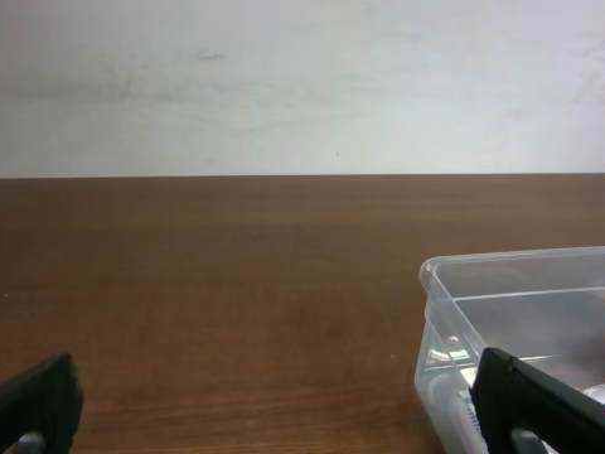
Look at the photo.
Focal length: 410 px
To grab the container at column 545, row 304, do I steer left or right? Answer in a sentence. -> Pretty sure it's right.
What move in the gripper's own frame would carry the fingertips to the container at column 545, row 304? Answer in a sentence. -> Go 190 millimetres right, 105 millimetres down and 167 millimetres forward.
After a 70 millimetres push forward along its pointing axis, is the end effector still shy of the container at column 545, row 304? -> yes
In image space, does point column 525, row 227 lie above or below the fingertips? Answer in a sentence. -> In the picture, point column 525, row 227 is above the fingertips.
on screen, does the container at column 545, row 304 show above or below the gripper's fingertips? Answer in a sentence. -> The container at column 545, row 304 appears above the gripper's fingertips in the photo.
